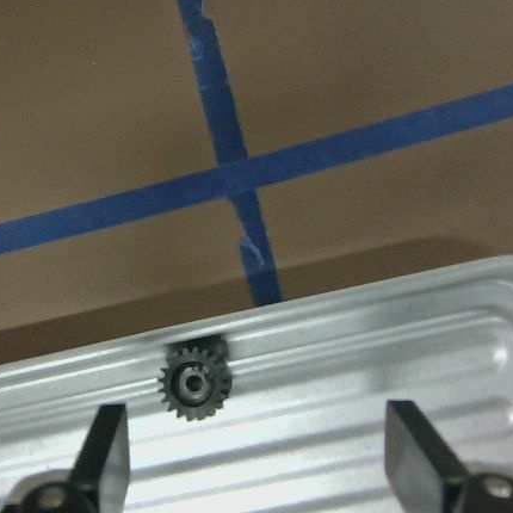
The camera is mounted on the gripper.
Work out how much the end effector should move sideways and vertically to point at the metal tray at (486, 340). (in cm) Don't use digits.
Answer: Seven centimetres to the right / two centimetres up
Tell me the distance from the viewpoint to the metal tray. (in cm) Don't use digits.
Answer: Seventeen centimetres
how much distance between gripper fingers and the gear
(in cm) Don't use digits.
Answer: Two centimetres
